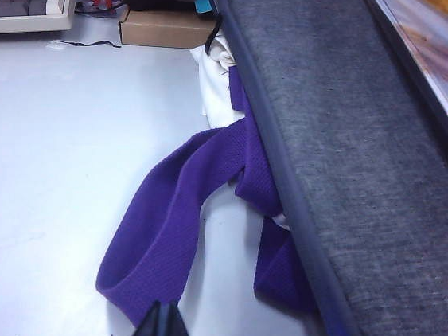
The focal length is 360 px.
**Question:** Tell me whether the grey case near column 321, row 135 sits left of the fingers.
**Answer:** no

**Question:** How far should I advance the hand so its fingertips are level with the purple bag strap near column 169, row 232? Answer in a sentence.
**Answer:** The remaining forward travel before the fingers are even with the purple bag strap near column 169, row 232 is 0.095 meters.

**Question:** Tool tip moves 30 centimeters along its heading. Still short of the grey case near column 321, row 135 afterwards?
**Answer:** no

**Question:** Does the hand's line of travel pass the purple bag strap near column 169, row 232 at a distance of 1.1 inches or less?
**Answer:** no

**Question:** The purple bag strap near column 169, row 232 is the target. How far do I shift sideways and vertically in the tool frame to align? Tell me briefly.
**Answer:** Go 0.010 meters left and 0.060 meters down.

